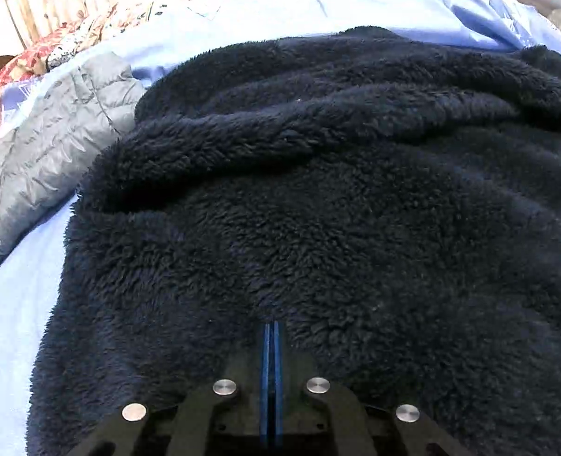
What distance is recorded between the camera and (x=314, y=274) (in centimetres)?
11.1

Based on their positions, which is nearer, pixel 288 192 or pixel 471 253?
pixel 471 253

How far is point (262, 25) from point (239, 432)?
1.642 feet

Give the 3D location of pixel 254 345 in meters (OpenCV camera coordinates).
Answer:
(-0.009, 0.042, 0.098)

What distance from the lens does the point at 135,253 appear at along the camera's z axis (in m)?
0.13

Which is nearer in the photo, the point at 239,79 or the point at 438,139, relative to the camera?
the point at 438,139

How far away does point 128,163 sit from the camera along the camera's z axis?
13.9 centimetres

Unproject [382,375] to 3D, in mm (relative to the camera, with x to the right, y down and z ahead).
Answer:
(36, 50, 86)

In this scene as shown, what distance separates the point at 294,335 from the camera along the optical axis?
9.9 cm

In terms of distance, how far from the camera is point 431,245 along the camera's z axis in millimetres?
107

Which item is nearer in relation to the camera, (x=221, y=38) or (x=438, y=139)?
(x=438, y=139)

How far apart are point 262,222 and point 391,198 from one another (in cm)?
5.9

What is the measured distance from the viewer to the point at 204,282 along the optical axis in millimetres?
118

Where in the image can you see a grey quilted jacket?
[25,184]

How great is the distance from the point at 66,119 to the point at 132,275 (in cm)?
28.7

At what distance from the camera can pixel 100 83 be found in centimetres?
28.1

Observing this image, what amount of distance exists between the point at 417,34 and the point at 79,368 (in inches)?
21.66

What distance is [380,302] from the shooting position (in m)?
0.10
